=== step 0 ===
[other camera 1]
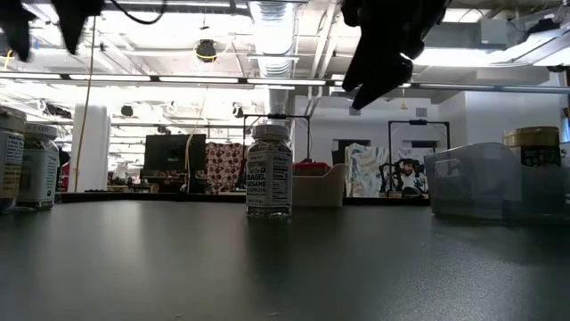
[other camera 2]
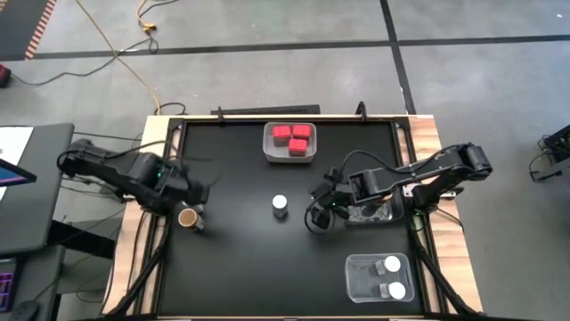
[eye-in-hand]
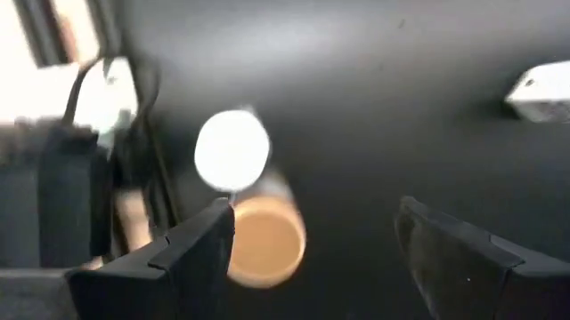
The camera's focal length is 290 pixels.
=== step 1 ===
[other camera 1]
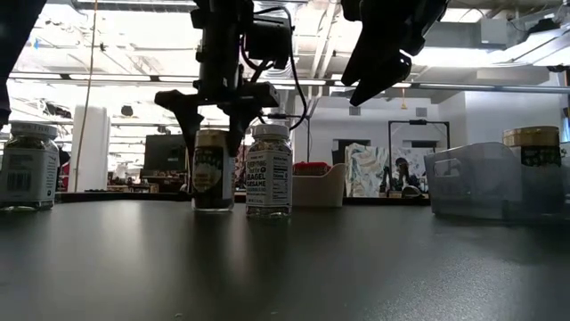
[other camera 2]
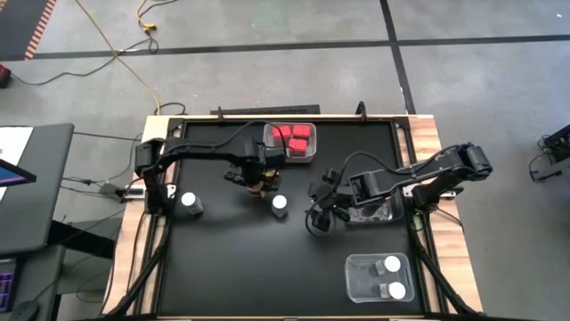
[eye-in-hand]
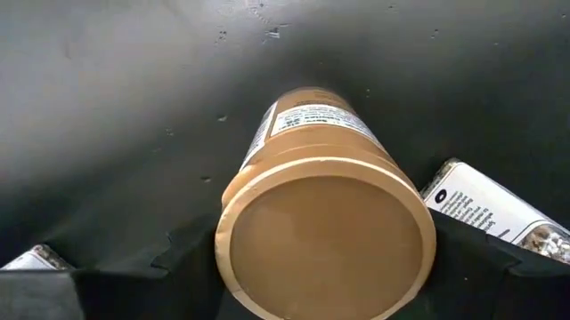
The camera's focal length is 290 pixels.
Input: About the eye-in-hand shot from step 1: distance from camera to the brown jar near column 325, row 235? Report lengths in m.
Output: 0.075
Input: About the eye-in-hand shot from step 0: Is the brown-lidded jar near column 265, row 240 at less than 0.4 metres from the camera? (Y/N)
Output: Y
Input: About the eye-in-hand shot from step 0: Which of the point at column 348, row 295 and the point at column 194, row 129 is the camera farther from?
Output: point at column 348, row 295
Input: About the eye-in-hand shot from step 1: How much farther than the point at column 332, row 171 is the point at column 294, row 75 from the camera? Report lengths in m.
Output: 0.091
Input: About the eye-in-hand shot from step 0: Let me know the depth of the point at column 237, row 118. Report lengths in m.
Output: 0.186
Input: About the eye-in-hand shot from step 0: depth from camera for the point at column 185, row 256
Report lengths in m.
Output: 0.066
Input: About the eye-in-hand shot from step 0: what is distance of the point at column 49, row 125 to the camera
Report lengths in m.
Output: 0.162
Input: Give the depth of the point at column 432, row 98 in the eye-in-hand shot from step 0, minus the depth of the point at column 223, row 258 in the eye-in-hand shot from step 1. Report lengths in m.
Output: 0.221
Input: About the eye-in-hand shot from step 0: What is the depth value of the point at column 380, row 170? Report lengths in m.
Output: 0.312
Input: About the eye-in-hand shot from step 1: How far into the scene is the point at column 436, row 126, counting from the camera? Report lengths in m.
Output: 0.169
